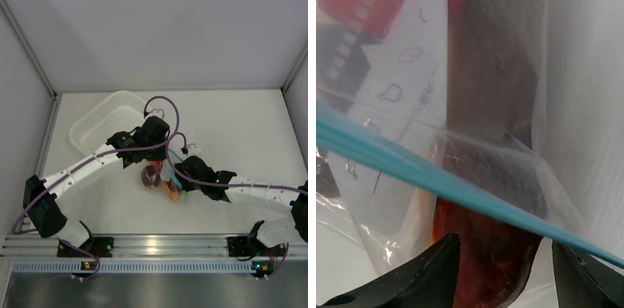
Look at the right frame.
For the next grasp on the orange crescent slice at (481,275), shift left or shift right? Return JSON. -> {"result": "left"}
